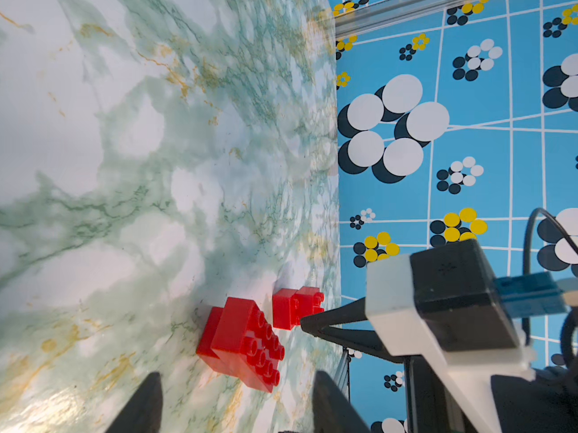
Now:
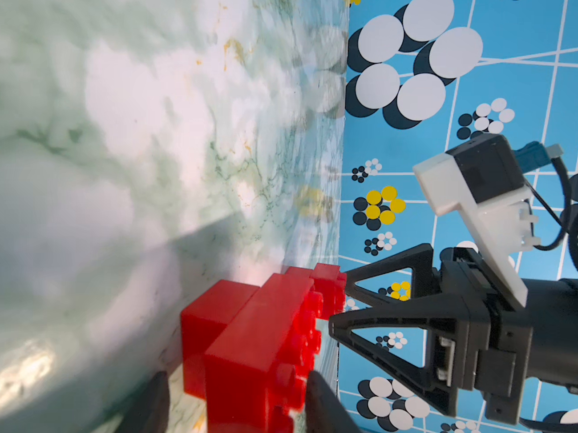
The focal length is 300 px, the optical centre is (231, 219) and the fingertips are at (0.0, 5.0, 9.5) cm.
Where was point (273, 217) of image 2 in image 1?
[265, 249]
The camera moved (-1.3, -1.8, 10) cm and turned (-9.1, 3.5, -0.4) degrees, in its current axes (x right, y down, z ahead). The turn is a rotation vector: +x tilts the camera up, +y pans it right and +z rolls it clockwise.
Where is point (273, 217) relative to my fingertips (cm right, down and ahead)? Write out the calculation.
In image 1: (265, 249)
Lens distortion: small
Without the rotation = (265, 249) rotated by (9.1, -3.5, 0.4) degrees = (246, 201)
Disparity in x = 246 - 273 = -27 px
Pixels from centre = 246 - 231 = 15 px
Depth = (focal length * move right - pixels from centre * move ahead) / disparity = (300 * (-1.3) - 15 * 10) / (-27) = (-390 - 150) / (-27) = -540 / (-27) = 20.0 cm
Right of the camera = (x - centre x) * depth / focal length = (273 - 231) * 20.0 / 300 = 2.8 cm
Down from the camera = (y - centre y) * depth / focal length = (217 - 219) * 20.0 / 300 = -0.1 cm
Offset = (right, down, depth) - fingertips = (2.8, -0.1, 20.0) - (0.0, 5.0, 9.5) = (2.8, -5.1, 10.5) cm
Is that point where the fingertips would close? no
